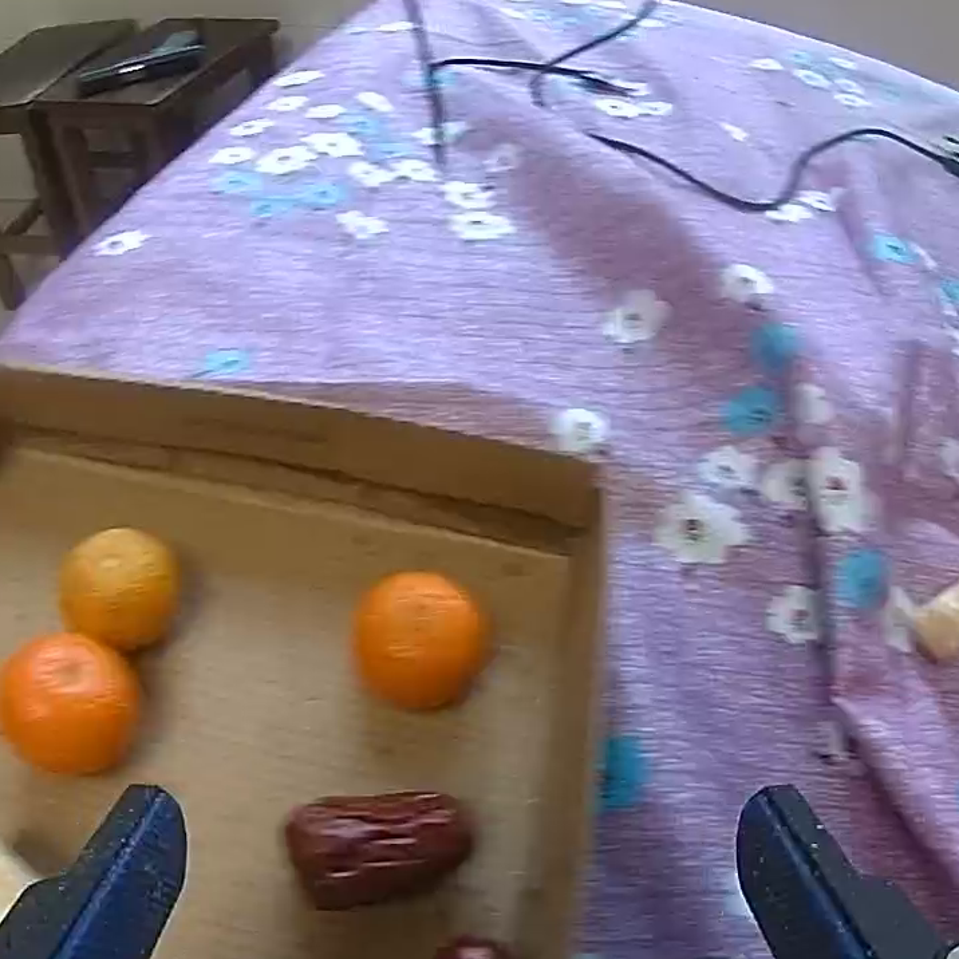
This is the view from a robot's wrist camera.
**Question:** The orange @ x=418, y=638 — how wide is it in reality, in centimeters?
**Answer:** roughly 3.6 cm

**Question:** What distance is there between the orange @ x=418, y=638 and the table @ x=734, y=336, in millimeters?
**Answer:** The distance is about 155 mm.

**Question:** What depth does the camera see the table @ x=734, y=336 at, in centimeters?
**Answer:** 26.4 cm.

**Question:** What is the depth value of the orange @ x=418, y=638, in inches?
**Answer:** Depth: 7.9 in.

